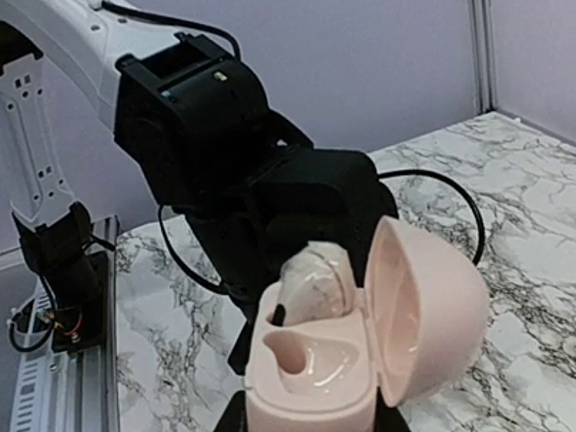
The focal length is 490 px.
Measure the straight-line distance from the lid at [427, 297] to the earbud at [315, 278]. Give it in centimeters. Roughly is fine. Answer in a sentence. That's roughly 3 cm.
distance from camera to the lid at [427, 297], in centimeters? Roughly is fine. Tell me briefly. 7 cm, roughly.
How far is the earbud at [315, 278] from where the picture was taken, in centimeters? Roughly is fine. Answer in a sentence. I'd estimate 9 cm.
